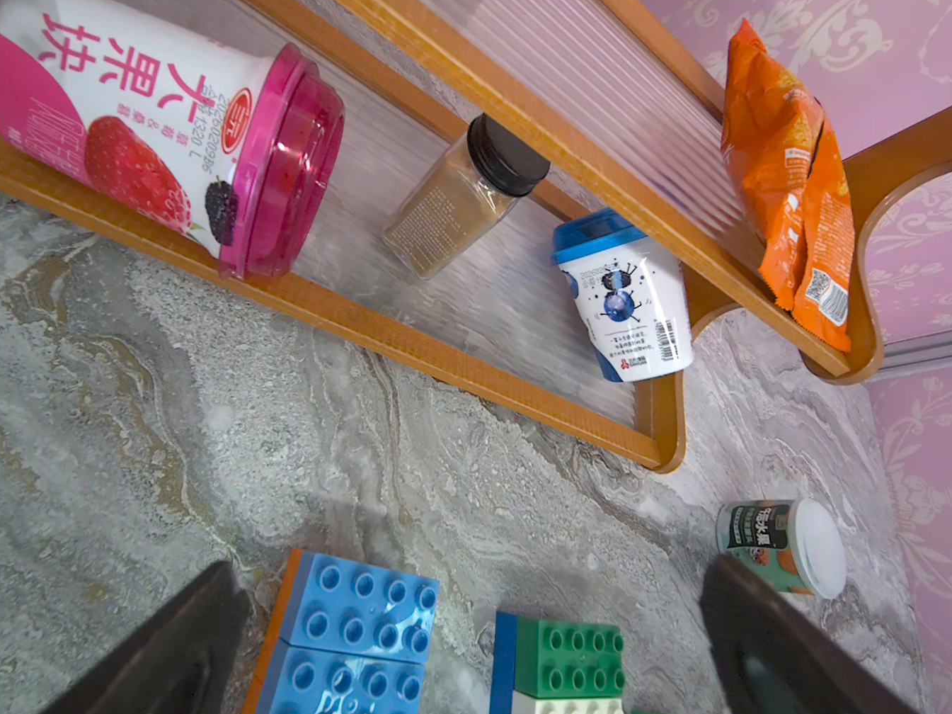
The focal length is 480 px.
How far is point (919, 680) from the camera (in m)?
0.551
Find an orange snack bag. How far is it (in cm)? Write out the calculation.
Location: (779, 144)
Edges: (742, 23), (841, 350)
Span in pixels = sqrt((841 - 742)^2 + (350 - 23)^2) = 342 px
Physical span ≈ 18.7 cm
Depth = focal length * physical span / span in pixels = 480 * 18.7 / 342 = 26.2 cm
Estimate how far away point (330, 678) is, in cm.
18.9
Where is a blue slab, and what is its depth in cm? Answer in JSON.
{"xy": [505, 622], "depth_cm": 27.4}
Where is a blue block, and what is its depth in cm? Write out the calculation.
Location: (359, 610)
Edges: (292, 596), (432, 628)
Span in pixels = sqrt((432 - 292)^2 + (628 - 596)^2) = 144 px
Physical span ≈ 6.5 cm
Depth = focal length * physical span / span in pixels = 480 * 6.5 / 144 = 21.7 cm
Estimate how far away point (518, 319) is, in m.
0.356
